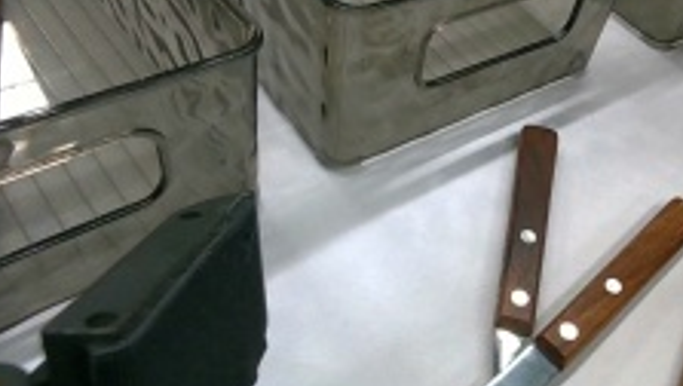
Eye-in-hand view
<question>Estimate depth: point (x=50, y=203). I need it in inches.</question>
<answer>approximately 9.6 inches</answer>
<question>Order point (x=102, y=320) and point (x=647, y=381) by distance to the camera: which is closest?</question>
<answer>point (x=102, y=320)</answer>
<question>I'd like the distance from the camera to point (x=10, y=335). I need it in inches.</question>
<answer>approximately 8.4 inches</answer>
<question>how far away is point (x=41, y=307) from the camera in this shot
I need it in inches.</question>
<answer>approximately 8.5 inches</answer>
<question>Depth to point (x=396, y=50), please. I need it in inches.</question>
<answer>approximately 8.8 inches</answer>
